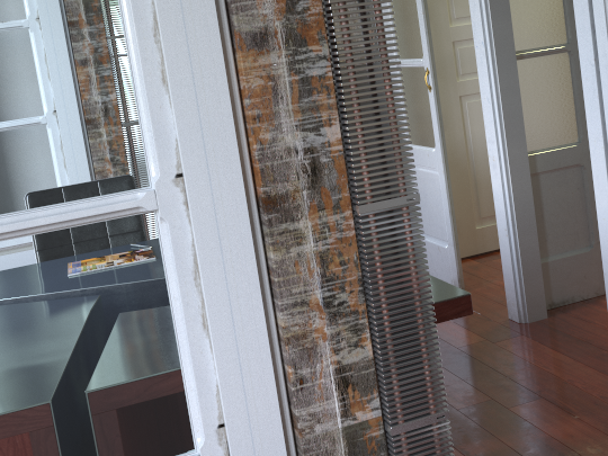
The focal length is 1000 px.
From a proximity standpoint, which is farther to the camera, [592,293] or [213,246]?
[592,293]

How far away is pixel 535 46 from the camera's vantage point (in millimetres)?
4304

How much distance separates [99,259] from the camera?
1.63 metres

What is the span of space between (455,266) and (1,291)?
3.57m

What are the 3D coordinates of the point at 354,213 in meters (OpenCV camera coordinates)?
(0.09, -0.03, 1.71)

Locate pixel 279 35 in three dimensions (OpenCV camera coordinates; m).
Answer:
(-0.04, -0.32, 1.62)

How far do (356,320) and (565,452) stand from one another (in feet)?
5.38

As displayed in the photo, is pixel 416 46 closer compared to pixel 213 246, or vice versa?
pixel 213 246

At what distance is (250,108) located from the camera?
64.1 inches

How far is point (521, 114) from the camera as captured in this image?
421 cm

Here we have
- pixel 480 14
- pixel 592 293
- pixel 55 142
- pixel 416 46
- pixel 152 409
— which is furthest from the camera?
pixel 416 46

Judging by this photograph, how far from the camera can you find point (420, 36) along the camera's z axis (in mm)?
4814

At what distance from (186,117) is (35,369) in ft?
1.50

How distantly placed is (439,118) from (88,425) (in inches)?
134

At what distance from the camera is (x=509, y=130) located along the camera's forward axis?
4.20 metres

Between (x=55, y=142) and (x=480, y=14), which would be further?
(x=480, y=14)

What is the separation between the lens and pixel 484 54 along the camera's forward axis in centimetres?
416

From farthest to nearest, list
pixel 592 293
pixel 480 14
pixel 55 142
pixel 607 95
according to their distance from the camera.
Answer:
pixel 592 293, pixel 480 14, pixel 607 95, pixel 55 142

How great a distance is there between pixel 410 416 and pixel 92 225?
634 mm

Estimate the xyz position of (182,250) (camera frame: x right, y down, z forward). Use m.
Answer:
(-0.19, 0.03, 1.65)

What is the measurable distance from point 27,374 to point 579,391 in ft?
7.90

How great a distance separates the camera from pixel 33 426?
1.64m

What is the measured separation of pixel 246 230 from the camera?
167cm
